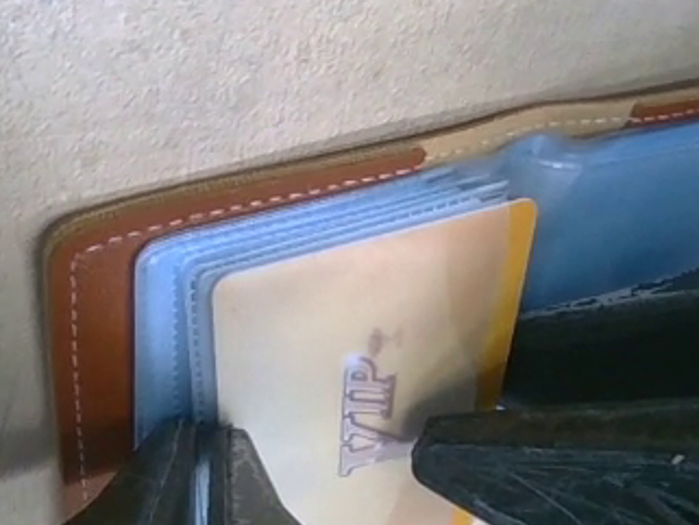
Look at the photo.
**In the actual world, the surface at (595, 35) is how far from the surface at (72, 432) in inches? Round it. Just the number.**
4

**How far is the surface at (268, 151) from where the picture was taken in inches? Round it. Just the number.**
5

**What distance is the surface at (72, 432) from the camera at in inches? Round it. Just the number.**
5

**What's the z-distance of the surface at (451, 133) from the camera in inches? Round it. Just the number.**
6

